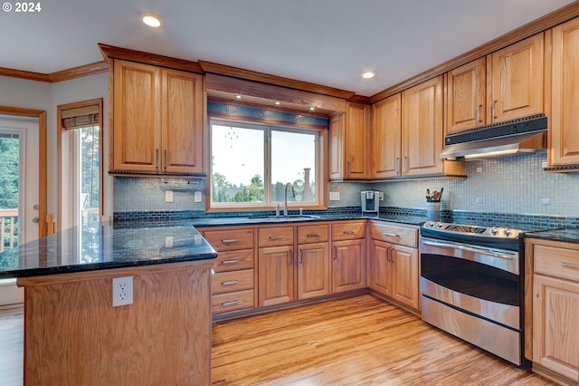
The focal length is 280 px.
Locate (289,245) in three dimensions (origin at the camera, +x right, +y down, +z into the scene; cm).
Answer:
(0, 54, 290)

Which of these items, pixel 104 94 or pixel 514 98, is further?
pixel 104 94

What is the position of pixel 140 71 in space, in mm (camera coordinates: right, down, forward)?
(-1345, -1100, 2549)

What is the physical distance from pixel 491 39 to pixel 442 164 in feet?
3.61

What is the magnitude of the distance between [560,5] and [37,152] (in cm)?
471

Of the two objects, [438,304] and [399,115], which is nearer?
[438,304]

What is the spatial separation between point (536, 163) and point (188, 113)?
3107mm

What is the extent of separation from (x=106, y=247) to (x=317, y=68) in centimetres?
241

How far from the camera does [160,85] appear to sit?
8.59ft

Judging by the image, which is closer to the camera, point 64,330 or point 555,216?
point 64,330

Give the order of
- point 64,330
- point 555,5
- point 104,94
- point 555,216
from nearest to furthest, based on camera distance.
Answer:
1. point 64,330
2. point 555,5
3. point 555,216
4. point 104,94

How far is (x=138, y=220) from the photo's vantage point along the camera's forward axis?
9.14 feet

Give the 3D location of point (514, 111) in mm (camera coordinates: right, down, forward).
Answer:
(1789, -644, 2244)

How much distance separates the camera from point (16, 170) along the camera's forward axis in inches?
117

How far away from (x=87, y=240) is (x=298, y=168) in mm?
2573

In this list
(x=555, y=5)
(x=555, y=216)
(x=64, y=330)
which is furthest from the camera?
(x=555, y=216)

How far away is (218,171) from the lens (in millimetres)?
3303

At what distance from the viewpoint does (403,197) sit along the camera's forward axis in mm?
3611

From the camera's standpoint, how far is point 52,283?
3.52 feet

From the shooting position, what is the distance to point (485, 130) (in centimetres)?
242

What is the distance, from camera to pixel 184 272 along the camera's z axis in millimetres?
1263

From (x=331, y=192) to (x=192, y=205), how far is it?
5.90ft

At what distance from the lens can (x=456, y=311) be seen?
90.1 inches
